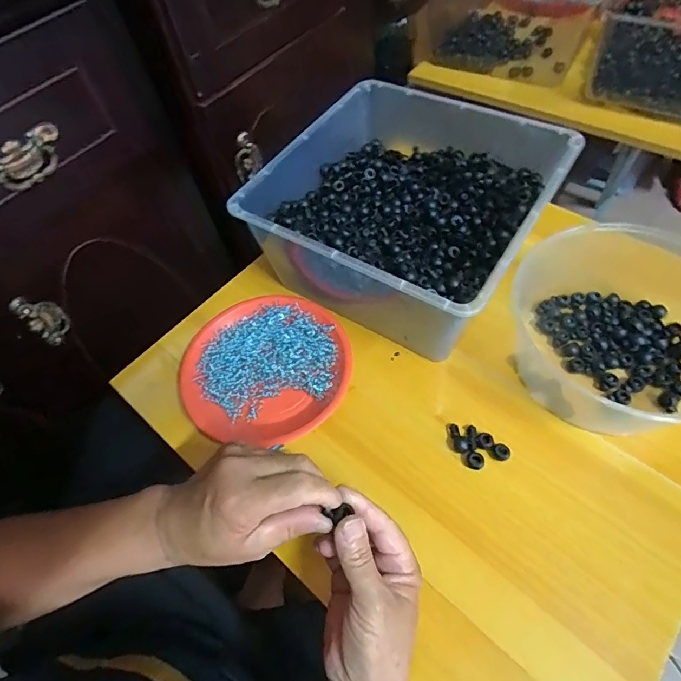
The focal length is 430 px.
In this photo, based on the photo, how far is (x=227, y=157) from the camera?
0.635 m

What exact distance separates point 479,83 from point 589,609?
0.880 metres

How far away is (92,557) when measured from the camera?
0.319 metres

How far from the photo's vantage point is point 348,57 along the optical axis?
0.793 meters

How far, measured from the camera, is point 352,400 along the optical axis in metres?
0.497

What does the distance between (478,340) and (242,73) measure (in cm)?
46.4

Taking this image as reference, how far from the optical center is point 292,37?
610 mm

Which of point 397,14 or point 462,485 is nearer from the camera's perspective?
point 462,485

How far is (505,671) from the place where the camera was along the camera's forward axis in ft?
1.192

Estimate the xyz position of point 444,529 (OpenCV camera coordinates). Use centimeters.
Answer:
(9.9, 18.0, 41.3)

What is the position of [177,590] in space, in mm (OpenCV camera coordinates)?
(-187, 287, 497)

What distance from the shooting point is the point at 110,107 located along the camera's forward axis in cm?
48.8

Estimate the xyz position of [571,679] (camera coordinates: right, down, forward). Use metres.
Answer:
(0.188, 0.275, 0.351)

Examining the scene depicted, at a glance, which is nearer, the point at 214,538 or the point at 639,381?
the point at 214,538

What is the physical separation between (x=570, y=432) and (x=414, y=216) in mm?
320

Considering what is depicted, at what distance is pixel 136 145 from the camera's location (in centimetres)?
52.9

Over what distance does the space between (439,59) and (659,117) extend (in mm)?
419

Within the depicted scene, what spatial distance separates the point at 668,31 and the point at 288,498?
110.3cm

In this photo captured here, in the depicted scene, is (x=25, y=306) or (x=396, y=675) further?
(x=25, y=306)

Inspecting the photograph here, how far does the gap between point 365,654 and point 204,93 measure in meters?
0.611

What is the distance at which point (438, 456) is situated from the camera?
17.86 inches

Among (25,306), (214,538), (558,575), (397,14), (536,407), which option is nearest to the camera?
(214,538)

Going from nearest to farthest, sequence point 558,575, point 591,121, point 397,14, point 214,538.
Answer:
point 214,538 → point 558,575 → point 591,121 → point 397,14
